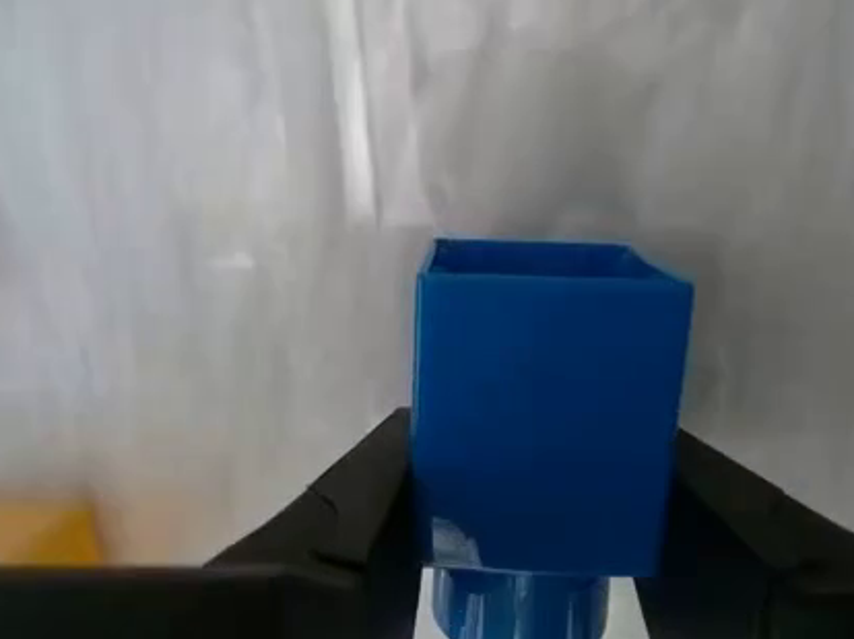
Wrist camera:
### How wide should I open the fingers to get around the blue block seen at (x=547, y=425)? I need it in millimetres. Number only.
29

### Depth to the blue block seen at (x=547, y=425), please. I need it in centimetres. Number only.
7.5

